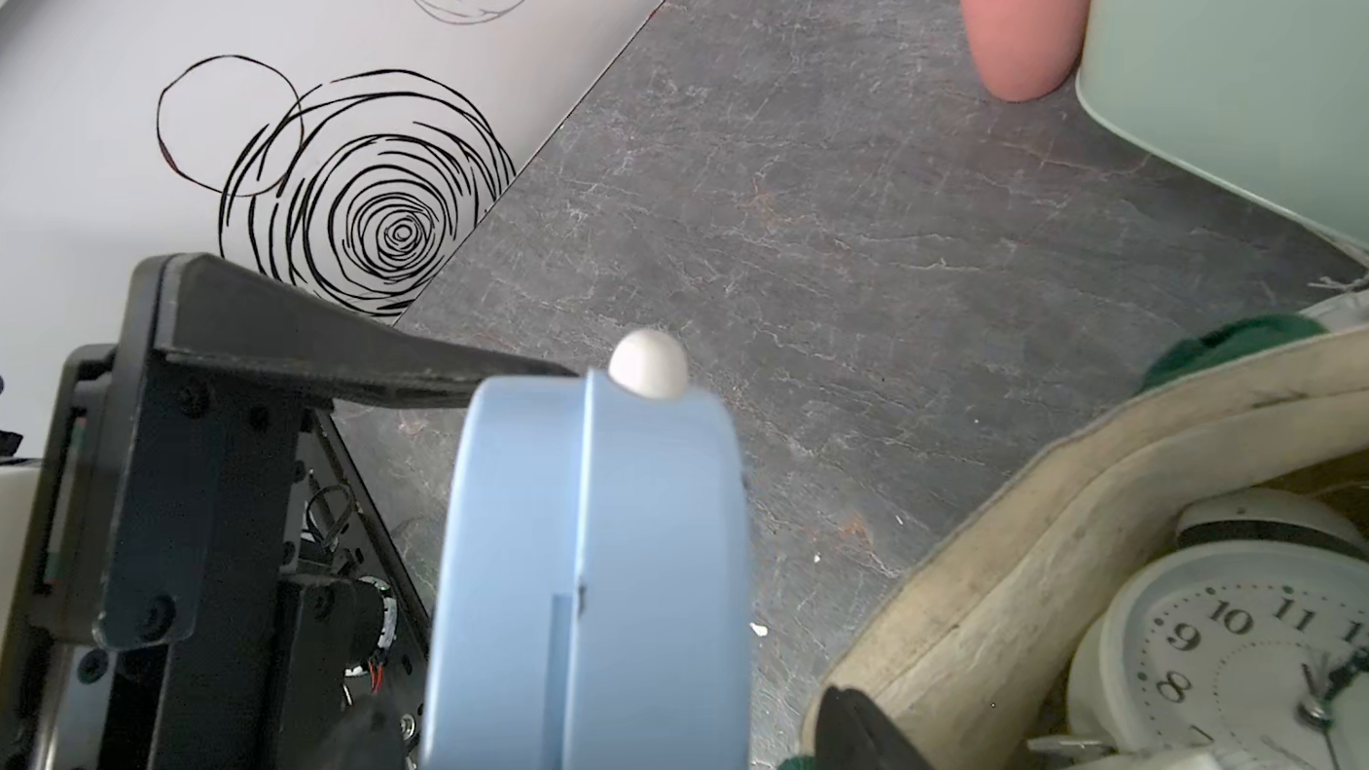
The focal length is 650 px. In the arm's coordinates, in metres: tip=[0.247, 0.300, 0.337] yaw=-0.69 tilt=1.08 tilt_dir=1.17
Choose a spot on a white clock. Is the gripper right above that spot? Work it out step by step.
White clock: at (1350, 709)
Going straight down, the gripper lands at: (610, 724)
Gap right in the picture: about 0.142 m
Gap up in the picture: about 0.011 m
Picture right, in the arm's axes = (cos(yaw), sin(yaw)) = (cos(-0.69), sin(-0.69)) = (0.771, -0.637)
Picture up, in the arm's axes = (-sin(yaw), cos(yaw)) = (0.637, 0.771)
Move = gap right * picture right + gap up * picture up = 0.142 * (0.771, -0.637) + 0.011 * (0.637, 0.771) = (0.116, -0.082) m
New position = tip + move = (0.247, 0.300) + (0.116, -0.082) = (0.363, 0.218) m
Length of the move = sqrt(0.116^2 + (-0.082)^2) = 0.142 m
Lined up (within 0.02 m)? 0.142 >= 0.02, so no
